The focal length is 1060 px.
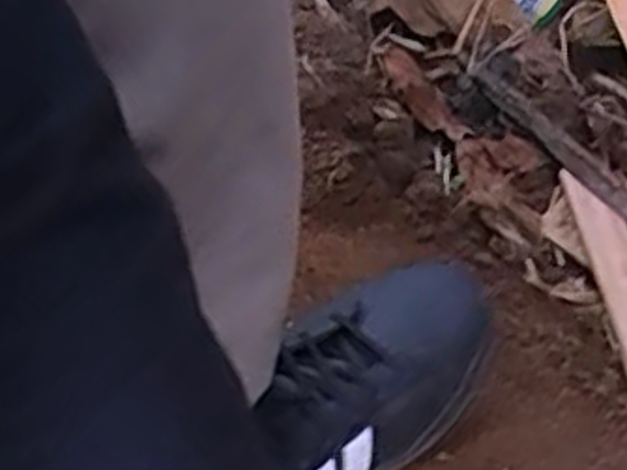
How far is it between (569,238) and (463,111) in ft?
0.515

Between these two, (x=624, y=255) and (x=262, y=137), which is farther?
(x=624, y=255)

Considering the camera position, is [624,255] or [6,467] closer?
[6,467]

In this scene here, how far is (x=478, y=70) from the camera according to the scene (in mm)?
902

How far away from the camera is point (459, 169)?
32.93 inches

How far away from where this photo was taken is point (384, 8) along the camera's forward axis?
91.8 cm

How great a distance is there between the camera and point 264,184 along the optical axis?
1.371ft

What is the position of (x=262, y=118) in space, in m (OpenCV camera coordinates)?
(-0.019, -0.044, 0.409)

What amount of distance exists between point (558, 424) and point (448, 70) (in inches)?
14.51

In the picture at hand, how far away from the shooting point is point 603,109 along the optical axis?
2.815 ft

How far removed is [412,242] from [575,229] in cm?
14.5

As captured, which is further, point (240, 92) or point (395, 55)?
point (395, 55)

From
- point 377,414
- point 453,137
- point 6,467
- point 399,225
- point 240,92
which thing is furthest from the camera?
point 453,137

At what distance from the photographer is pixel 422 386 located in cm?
53.5

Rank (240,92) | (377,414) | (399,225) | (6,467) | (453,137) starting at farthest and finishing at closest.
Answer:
(453,137)
(399,225)
(377,414)
(240,92)
(6,467)

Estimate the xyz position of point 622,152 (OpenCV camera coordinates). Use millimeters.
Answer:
(270, -72, 906)

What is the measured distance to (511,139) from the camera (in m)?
0.859

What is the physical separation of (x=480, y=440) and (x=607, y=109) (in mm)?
367

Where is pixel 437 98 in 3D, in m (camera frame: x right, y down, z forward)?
(0.104, -0.116, 0.890)

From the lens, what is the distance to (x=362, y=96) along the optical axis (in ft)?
2.615

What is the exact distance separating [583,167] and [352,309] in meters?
0.337

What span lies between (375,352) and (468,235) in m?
0.247

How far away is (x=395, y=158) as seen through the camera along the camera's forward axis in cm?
78.2
